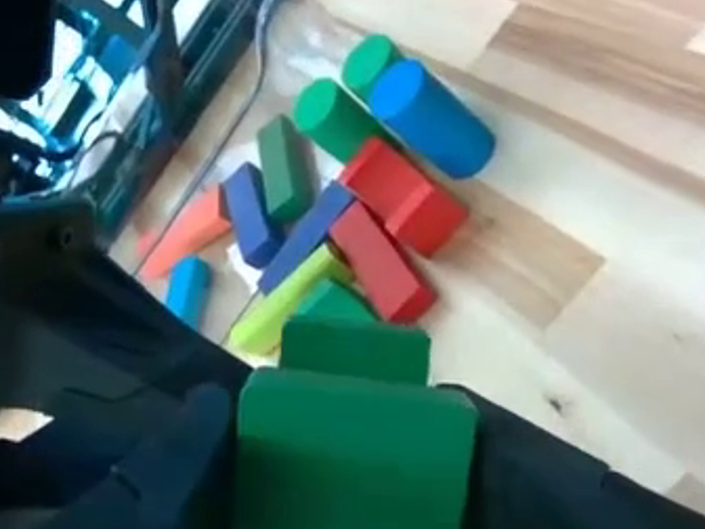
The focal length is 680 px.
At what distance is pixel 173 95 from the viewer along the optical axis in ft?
1.751

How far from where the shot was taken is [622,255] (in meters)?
0.279

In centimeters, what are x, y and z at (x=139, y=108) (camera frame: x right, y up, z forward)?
(-17.6, 12.8, 55.0)

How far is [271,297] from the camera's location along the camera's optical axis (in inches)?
14.33

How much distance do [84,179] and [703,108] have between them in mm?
470

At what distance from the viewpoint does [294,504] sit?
8.7 cm

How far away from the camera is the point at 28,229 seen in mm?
120

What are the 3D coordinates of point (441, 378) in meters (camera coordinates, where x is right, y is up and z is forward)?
(0.039, -0.051, 0.306)

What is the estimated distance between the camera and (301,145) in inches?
17.02

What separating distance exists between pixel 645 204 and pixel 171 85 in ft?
1.227

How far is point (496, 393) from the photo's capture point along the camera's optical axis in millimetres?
287

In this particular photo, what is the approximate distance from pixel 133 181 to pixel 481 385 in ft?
1.224

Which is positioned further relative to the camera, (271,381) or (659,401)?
(659,401)

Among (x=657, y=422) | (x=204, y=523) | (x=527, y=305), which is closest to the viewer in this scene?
(x=204, y=523)

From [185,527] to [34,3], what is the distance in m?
0.120

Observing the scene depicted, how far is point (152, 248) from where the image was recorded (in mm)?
497

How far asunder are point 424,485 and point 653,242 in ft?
0.710

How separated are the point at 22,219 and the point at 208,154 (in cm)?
41.4

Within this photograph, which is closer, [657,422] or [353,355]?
[353,355]

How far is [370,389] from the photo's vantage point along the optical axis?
0.290ft

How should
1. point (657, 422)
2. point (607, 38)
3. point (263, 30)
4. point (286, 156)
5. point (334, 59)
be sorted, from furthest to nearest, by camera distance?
point (263, 30)
point (334, 59)
point (286, 156)
point (607, 38)
point (657, 422)

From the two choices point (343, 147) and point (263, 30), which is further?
point (263, 30)

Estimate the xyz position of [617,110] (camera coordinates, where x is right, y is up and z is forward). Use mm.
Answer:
(111, 65, 307)
